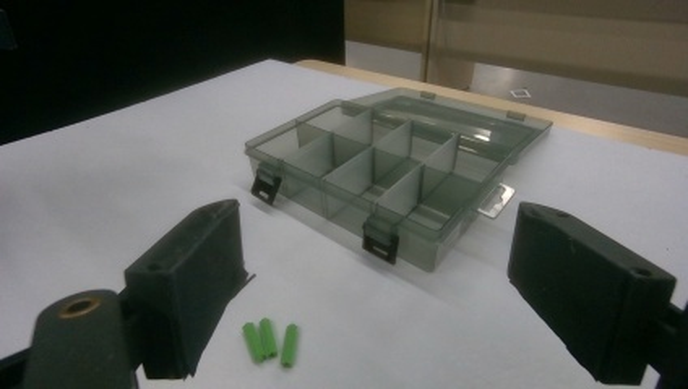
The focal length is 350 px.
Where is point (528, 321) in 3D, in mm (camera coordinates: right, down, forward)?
(111, 76, 210)

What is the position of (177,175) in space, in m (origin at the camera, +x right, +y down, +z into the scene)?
(-0.169, -0.019, 0.358)

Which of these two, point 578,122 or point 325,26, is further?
point 325,26

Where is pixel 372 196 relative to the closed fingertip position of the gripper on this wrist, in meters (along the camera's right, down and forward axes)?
(0.017, -0.004, 0.198)

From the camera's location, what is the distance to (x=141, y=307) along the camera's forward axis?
6.3cm

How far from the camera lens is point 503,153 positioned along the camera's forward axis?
299 millimetres

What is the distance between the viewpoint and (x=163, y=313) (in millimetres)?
63

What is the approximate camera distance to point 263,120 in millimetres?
454

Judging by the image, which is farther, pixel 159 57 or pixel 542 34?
pixel 542 34

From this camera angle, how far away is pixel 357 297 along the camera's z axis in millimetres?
228

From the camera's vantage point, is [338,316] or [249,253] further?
[249,253]

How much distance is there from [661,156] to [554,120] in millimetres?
131

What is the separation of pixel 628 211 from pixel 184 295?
340 mm

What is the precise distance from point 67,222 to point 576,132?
51.5cm

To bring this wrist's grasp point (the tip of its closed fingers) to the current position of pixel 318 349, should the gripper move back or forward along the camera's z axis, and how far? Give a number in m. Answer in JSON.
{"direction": "forward", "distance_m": 0.089}

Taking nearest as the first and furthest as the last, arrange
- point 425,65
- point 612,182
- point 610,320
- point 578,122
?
point 610,320, point 612,182, point 578,122, point 425,65

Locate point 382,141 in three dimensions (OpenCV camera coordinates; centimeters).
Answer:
(3.4, -4.6, 31.1)

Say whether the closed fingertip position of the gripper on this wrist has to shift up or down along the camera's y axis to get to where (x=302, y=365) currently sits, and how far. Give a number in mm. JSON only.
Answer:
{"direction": "down", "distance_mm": 88}

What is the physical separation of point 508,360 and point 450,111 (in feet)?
1.033

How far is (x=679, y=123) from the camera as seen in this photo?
0.896 meters

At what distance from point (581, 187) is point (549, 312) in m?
0.282

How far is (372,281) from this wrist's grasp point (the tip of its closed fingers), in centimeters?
13.7

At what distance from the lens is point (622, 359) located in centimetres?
6.8

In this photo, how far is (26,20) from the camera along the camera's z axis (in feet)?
1.759

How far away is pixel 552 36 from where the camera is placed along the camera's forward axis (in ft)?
3.245

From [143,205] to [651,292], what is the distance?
1.148ft

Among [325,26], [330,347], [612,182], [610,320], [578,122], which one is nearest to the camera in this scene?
[610,320]
